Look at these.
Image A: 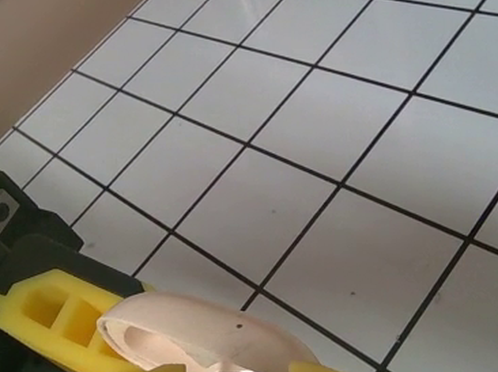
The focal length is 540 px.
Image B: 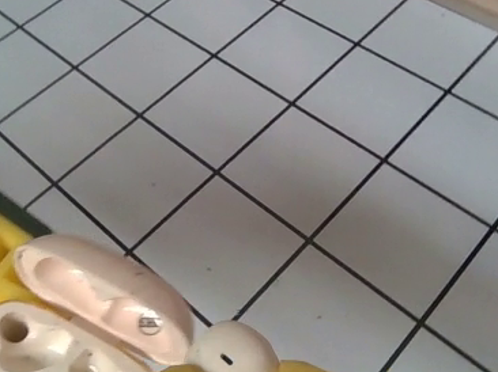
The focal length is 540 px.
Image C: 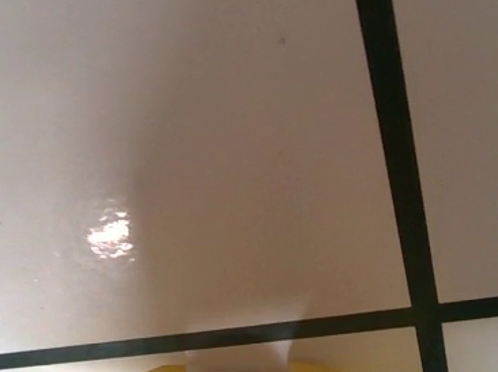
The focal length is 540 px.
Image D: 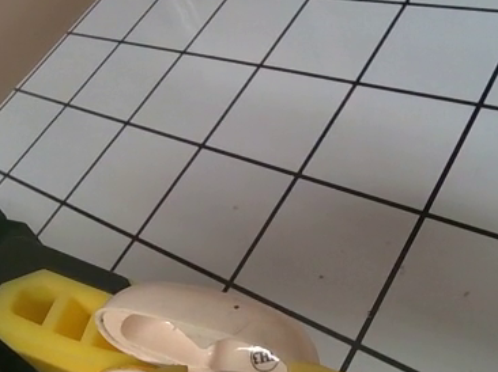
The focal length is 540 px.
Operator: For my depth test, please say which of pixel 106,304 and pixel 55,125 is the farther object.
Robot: pixel 55,125
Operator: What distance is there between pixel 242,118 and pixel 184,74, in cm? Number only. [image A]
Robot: 11.3
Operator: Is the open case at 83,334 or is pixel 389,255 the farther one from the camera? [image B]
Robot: pixel 389,255
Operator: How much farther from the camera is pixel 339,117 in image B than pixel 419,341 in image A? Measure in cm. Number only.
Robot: 16.8
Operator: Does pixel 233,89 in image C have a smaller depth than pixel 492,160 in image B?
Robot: Yes.
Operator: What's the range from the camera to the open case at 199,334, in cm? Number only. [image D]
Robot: 11.5
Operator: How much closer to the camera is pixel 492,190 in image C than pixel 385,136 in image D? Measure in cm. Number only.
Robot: 33.9
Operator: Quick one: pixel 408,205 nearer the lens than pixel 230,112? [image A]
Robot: Yes.
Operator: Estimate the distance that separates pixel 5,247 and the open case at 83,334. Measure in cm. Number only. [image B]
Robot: 4.0
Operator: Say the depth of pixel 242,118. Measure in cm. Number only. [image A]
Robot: 48.8
